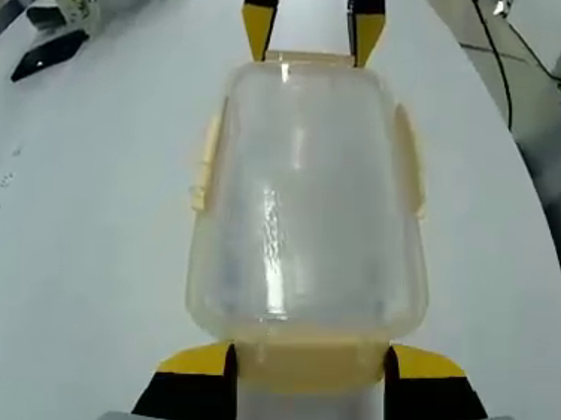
From where the picture was taken, pixel (188, 185) is about 10.3 inches away.
From where the picture was taken, pixel (428, 335) is about 7.6 inches away.
From where the picture was taken, pixel (158, 289) is about 8.6 inches away.
From where the picture was taken, pixel (560, 338) is about 6.9 inches away.
From where the picture was taken, pixel (433, 200) is about 9.7 inches away.
